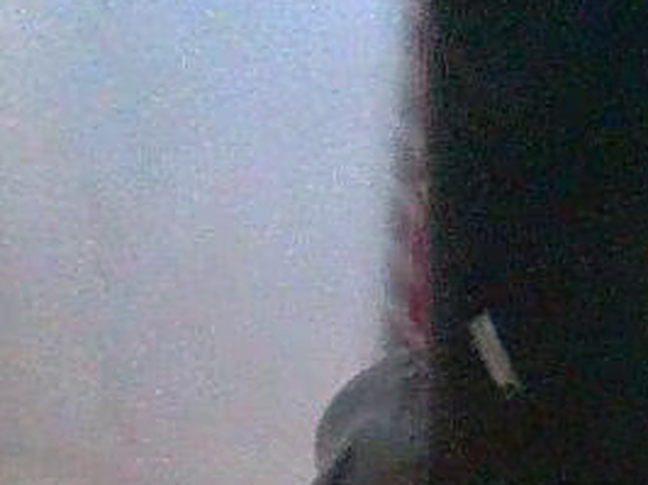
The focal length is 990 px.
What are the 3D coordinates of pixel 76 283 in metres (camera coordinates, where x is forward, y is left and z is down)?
(0.376, 0.088, 0.016)

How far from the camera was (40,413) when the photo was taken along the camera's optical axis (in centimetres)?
40.0

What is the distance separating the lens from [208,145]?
334 mm

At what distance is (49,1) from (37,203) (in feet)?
0.23

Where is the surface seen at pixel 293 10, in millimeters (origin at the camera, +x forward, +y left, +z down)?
(306, 8, -68)

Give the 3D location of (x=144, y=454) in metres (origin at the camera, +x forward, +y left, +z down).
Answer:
(0.378, 0.066, 0.079)

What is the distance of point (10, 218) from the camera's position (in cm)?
38.5

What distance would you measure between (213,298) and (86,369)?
68mm

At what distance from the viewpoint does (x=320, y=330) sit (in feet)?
1.08

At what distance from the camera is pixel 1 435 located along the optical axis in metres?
0.41

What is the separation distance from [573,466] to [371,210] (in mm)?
256

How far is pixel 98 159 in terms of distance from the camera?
358mm

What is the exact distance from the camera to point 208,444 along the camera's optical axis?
0.36m

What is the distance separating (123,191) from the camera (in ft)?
1.17

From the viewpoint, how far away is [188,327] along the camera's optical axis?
0.35 metres
